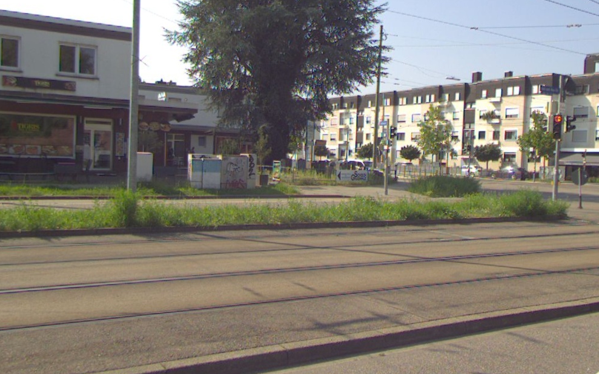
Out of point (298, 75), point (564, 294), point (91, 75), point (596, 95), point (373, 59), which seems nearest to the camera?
point (564, 294)

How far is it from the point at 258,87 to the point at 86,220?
30339 millimetres

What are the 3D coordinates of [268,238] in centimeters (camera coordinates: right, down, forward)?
(-57, 88, 1067)

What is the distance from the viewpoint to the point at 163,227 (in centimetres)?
1118

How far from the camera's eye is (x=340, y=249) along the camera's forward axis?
973 cm

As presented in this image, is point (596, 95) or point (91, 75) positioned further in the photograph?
point (596, 95)

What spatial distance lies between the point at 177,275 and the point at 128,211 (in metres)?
4.14

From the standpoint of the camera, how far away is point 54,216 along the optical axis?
10555 millimetres

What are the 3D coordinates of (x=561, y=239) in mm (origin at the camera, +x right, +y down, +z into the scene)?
(5263, 1012, 12190)

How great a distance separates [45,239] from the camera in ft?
30.9

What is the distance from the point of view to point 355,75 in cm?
4007

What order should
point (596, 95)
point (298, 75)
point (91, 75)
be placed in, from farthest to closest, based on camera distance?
point (596, 95), point (298, 75), point (91, 75)

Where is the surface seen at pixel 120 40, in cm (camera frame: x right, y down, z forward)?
(-844, -662, 2758)

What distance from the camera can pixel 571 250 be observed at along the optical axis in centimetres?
1073

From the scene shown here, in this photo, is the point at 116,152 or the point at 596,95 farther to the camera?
the point at 596,95

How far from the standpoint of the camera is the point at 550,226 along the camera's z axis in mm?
14759

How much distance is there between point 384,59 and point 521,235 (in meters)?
31.6

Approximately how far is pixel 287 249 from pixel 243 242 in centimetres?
83

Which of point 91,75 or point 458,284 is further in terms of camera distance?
point 91,75

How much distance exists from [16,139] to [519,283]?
84.0ft

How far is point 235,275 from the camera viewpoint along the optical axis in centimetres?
736

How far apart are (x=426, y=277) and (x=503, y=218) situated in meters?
9.23

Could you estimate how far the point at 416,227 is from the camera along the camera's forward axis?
13394 millimetres
